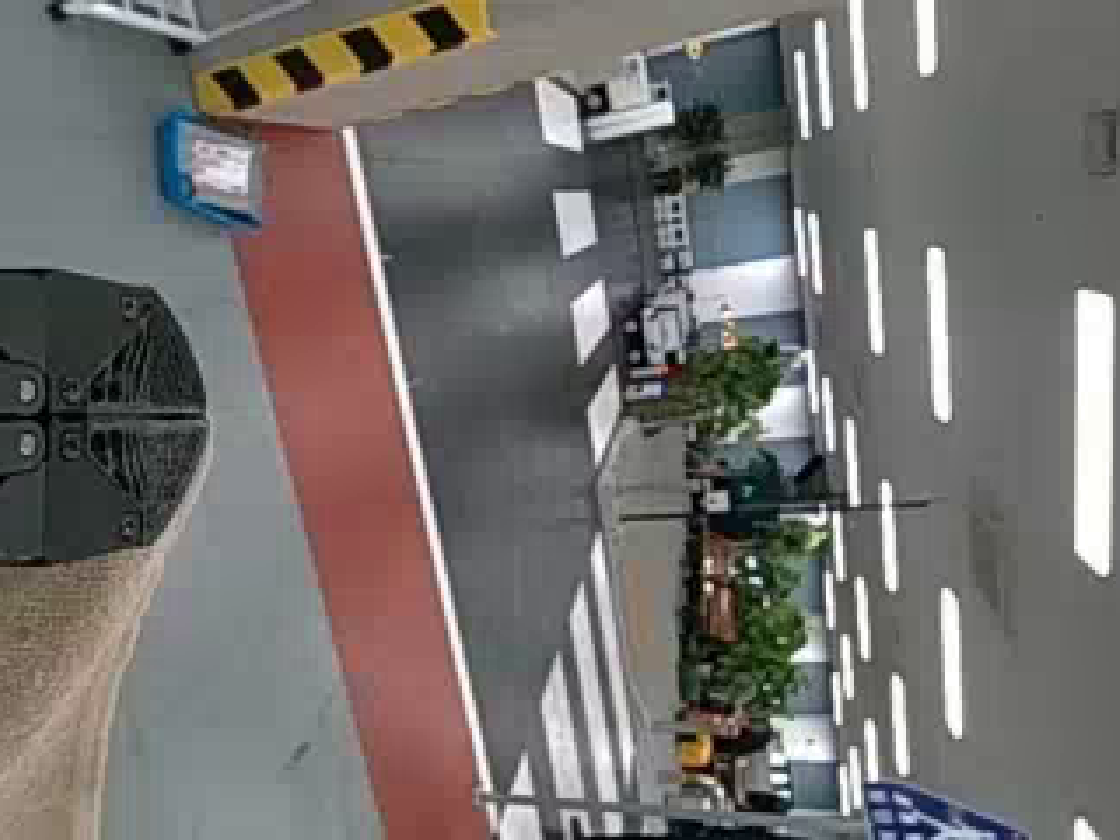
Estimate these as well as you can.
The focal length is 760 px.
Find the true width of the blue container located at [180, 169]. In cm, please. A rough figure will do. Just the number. 23
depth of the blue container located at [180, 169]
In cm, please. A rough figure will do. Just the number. 180
